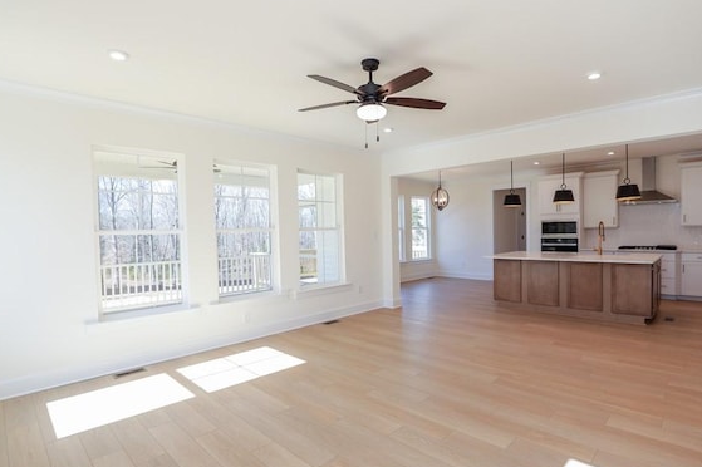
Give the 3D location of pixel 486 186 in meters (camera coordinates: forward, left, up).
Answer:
(9.52, -3.43, 1.18)

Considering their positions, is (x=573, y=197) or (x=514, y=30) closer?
(x=514, y=30)

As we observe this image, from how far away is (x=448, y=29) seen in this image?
256 centimetres

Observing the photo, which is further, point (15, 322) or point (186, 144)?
point (186, 144)

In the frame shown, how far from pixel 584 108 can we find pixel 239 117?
12.9 ft

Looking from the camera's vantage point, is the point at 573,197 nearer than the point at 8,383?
No

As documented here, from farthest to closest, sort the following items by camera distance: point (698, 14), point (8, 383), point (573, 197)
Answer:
1. point (573, 197)
2. point (8, 383)
3. point (698, 14)

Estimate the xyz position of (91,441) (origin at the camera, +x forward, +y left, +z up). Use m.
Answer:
(2.62, 1.73, -1.39)

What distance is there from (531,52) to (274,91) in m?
2.24

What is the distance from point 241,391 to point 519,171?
302 inches

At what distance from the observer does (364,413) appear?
2.85 metres

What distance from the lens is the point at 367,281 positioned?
6513mm

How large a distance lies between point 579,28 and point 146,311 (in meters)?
4.71

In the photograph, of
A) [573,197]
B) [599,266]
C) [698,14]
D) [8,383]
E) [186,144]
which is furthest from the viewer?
[573,197]

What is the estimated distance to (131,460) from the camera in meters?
2.38

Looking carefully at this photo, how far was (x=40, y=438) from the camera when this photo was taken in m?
2.70

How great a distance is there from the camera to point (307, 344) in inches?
184

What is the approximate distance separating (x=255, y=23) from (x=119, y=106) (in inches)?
89.2

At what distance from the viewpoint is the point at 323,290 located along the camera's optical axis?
580 cm

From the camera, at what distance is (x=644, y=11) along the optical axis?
2.34 metres

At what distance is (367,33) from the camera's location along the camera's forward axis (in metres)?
2.60

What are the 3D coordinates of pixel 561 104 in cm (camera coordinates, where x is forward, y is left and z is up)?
(408, -230, 140)

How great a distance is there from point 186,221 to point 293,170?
164 centimetres
